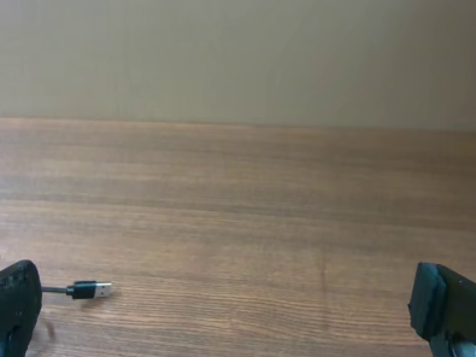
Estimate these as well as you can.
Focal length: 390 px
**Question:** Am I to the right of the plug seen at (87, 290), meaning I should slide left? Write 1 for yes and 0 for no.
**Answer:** 1

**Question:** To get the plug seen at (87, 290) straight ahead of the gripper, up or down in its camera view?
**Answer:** Down, in the image.

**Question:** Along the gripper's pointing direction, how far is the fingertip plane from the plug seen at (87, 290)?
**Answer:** 0.163 m ahead.

